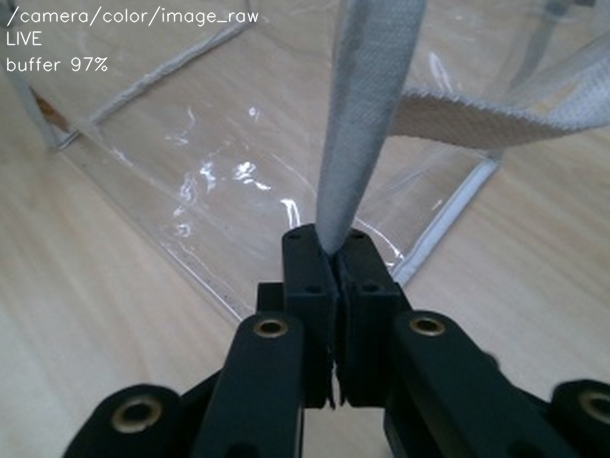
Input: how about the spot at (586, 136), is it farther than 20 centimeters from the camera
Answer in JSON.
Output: {"answer": true}
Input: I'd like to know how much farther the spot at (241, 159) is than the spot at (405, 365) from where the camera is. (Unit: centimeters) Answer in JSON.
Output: {"answer_cm": 21.7}
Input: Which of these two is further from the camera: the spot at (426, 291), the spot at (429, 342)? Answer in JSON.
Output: {"answer": "spot at (426, 291)"}
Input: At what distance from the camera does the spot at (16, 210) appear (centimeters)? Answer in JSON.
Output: {"answer_cm": 25.7}
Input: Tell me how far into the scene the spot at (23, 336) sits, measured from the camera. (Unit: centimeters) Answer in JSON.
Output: {"answer_cm": 21.6}
